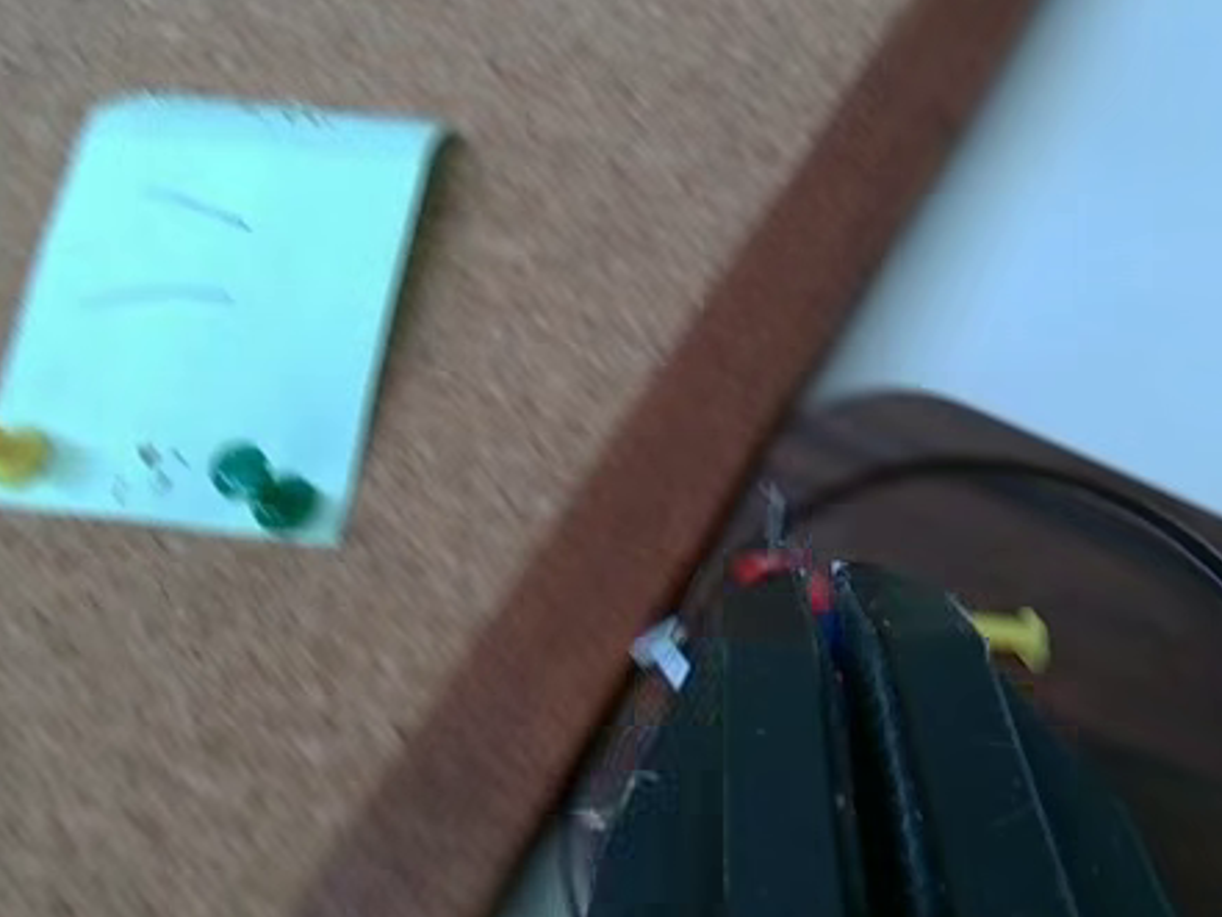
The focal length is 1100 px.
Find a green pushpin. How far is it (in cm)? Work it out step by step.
Location: (284, 502)
Endpoints: (217, 454), (303, 519)
Size in the image = √((303 − 217)² + (519 − 454)²) = 108 px
True size ≈ 1.3 cm
Depth = focal length × true size / size in the image = 1100 × 1.3 / 108 = 13.2 cm
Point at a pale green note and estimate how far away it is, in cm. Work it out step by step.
Location: (209, 303)
Endpoints: (34, 270), (381, 356)
Size in the image = √((381 − 34)² + (356 − 270)²) = 357 px
True size ≈ 5.2 cm
Depth = focal length × true size / size in the image = 1100 × 5.2 / 357 = 16.0 cm
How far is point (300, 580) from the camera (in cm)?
13.4
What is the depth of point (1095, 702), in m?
0.13
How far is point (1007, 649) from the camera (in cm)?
13.6
